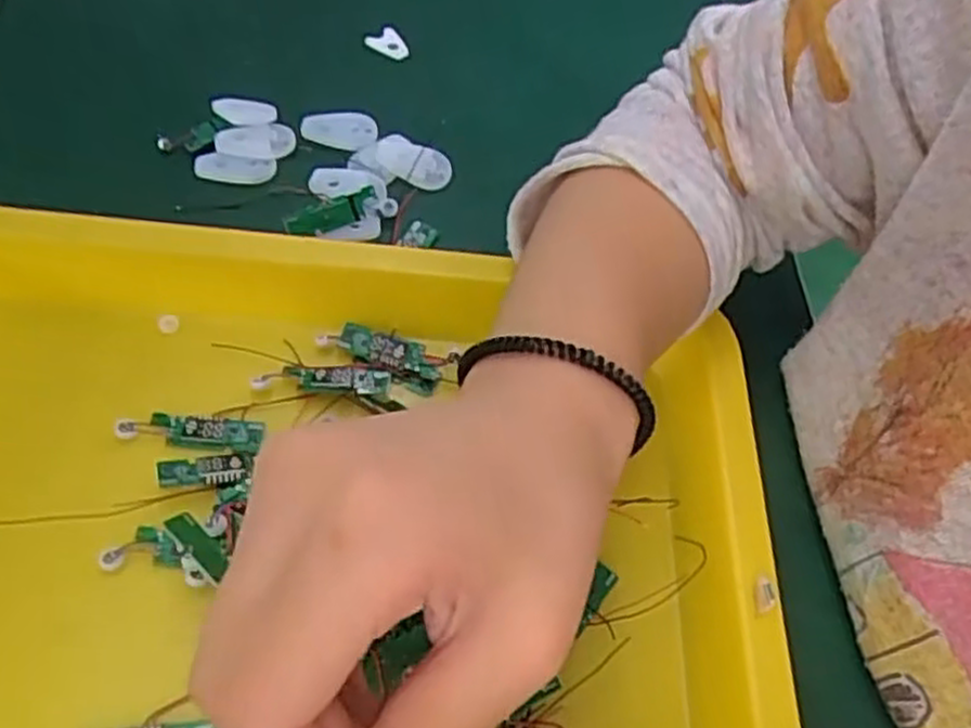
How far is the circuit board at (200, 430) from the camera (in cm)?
31.2
